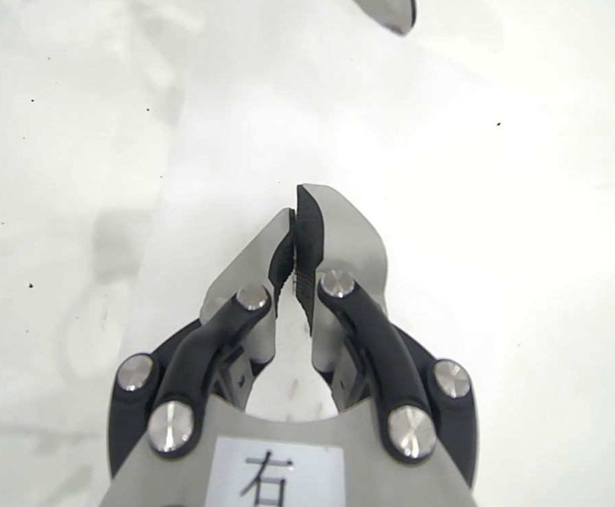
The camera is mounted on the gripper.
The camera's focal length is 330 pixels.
Find the distance between the point at (x=611, y=318) and the camera. Use centimeters.

21.7 centimeters

Determine whether the point at (x=597, y=237) or the point at (x=338, y=175) is closer to the camera.

the point at (x=338, y=175)

which one is more distant the point at (x=41, y=409) or the point at (x=538, y=165)

the point at (x=538, y=165)

Which has the larger distance to the camera, the point at (x=74, y=142) or the point at (x=525, y=71)?

the point at (x=525, y=71)

